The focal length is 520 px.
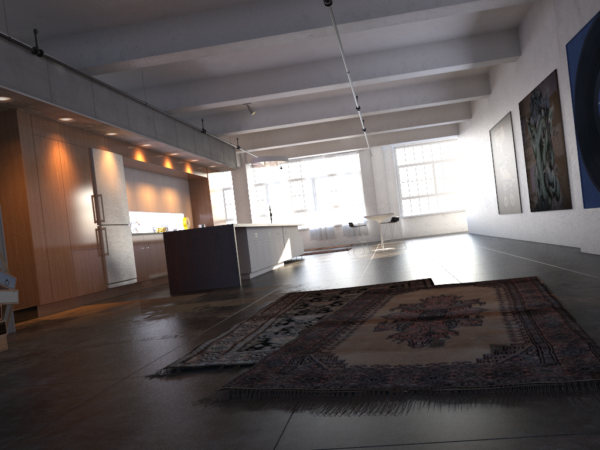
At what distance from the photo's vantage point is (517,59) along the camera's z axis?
384 inches

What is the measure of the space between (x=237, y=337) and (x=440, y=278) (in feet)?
9.90

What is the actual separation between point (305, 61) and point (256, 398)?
872cm

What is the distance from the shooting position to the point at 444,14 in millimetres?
7168

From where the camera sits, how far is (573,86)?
6.58 metres

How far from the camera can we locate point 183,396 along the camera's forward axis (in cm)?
241

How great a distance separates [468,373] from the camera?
2.17 m

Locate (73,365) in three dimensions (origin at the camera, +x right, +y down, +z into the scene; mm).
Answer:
(-1645, 854, 3436)

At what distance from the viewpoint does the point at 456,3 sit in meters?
6.88

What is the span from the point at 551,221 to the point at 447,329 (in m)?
6.69

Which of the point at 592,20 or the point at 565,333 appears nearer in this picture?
the point at 565,333

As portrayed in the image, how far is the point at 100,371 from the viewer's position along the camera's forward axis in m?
3.15

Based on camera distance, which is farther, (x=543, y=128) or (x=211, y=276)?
(x=543, y=128)

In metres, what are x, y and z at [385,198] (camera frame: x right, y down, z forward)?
(2.59, -1.55, 21.10)

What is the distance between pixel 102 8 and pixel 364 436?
23.1ft

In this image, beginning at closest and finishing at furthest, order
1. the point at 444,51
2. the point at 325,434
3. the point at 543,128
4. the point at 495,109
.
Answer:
1. the point at 325,434
2. the point at 543,128
3. the point at 444,51
4. the point at 495,109

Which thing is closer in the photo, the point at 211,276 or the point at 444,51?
the point at 211,276

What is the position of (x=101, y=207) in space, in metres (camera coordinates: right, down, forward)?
(-3.56, -0.46, 8.35)

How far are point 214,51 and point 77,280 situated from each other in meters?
3.89

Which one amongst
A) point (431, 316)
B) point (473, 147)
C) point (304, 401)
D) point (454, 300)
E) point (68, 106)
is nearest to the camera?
point (304, 401)

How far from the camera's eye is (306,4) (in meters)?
7.14

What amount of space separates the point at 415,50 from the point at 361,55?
1.01 m

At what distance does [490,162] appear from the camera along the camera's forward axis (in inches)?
527
